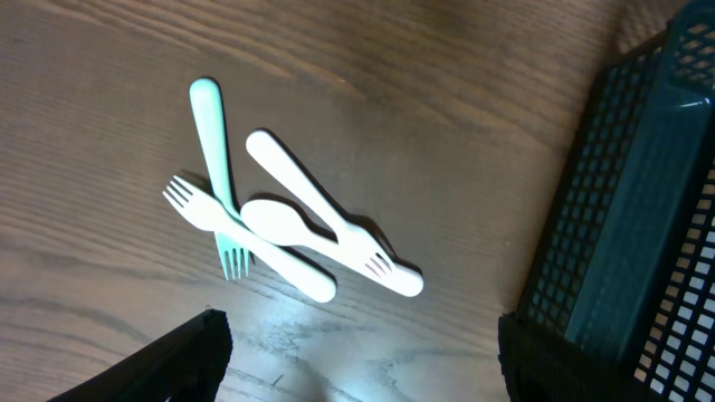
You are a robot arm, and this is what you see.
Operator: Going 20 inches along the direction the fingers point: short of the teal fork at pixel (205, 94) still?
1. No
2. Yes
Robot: 1.
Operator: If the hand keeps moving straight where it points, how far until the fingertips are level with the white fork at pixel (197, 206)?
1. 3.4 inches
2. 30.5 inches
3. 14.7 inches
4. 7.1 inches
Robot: 4.
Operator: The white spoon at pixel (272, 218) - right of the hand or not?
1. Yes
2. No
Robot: 2.
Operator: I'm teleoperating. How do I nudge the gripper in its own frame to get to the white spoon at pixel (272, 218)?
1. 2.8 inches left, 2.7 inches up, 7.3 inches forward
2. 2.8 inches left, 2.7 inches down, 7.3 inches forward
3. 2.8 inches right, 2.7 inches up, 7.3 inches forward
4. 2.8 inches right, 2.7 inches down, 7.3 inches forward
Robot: 2.
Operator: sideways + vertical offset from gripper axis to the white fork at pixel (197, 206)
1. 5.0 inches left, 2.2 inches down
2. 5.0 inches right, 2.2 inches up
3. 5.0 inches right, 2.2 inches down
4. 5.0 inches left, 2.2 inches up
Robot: 1.
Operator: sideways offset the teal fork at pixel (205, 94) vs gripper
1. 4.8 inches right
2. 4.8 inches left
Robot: 2.
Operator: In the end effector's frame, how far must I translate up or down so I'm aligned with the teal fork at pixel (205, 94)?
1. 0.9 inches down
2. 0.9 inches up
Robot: 2.
